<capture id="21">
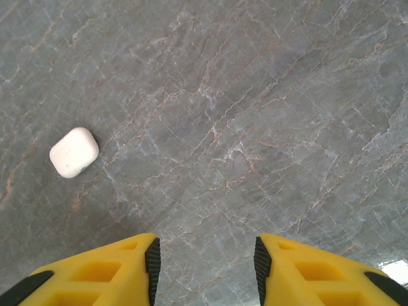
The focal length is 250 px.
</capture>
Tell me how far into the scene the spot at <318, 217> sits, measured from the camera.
23.1 centimeters.
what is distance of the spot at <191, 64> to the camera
26.7 centimeters.
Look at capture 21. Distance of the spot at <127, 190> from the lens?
28.6 centimeters.
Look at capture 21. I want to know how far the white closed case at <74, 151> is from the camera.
28.3 centimeters.
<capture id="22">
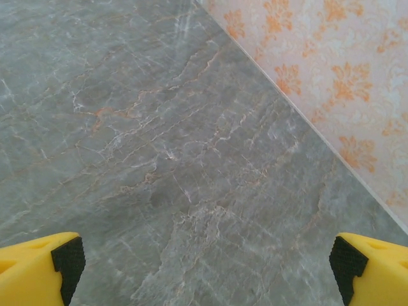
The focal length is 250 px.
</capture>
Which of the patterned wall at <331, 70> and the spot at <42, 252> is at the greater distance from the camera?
The patterned wall at <331, 70>.
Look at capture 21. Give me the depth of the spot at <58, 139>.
31.4 centimeters.
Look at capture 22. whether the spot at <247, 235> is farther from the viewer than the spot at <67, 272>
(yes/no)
Yes.
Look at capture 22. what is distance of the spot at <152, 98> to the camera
26.3 centimeters.
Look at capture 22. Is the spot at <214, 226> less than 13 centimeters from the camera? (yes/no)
No.
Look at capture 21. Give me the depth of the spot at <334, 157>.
22.8 centimeters.
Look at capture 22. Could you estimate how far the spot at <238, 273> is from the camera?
19.2 centimeters.
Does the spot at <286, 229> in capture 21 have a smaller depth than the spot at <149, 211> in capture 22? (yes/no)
No.
